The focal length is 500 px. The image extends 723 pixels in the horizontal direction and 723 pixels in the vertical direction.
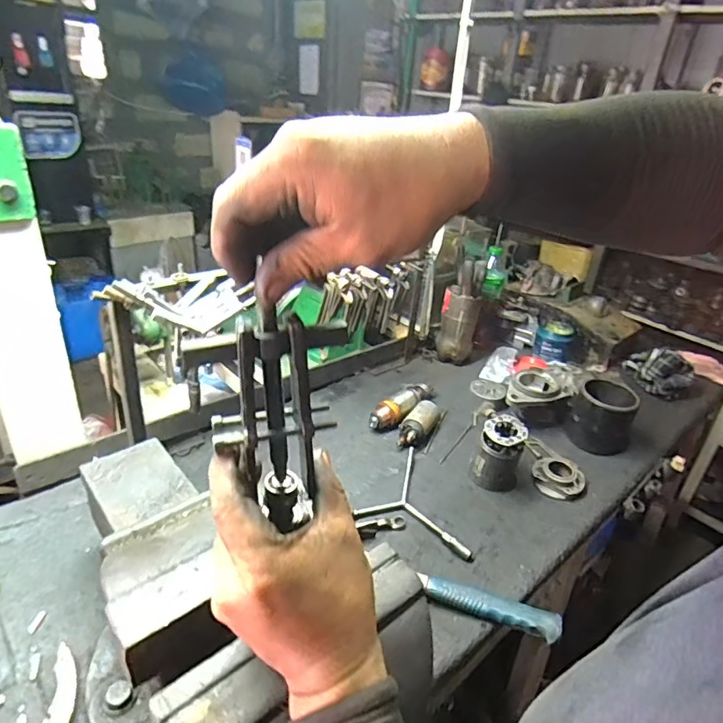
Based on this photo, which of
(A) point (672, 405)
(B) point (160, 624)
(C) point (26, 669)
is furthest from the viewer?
(A) point (672, 405)

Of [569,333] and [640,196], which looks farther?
[569,333]

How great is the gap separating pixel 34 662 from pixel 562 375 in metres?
0.995

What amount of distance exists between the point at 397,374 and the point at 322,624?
3.096 ft

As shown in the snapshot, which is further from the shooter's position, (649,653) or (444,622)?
(444,622)

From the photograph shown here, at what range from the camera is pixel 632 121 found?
28.6 centimetres

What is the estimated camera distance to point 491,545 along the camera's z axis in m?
0.797

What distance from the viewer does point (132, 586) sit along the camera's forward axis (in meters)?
0.390

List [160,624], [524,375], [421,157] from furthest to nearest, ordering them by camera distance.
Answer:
1. [524,375]
2. [160,624]
3. [421,157]

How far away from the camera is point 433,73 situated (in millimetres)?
2539

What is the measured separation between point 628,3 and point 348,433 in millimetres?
2030

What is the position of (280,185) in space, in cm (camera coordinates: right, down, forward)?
(-3.8, -8.3, 23.7)

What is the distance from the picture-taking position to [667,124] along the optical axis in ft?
0.949

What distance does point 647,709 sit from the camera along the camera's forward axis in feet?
0.850

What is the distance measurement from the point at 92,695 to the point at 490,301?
43.98 inches

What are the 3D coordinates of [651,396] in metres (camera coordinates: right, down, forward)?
(0.693, 0.083, 1.190)

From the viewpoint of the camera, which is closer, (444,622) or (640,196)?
(640,196)

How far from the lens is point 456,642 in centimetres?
64.1

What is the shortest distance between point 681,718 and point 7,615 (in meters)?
0.721

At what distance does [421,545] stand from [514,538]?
0.158 m

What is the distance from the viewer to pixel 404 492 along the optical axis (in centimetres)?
84.7

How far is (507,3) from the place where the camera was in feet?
7.147

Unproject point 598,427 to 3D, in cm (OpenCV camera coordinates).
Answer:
(45.9, 12.7, 96.5)
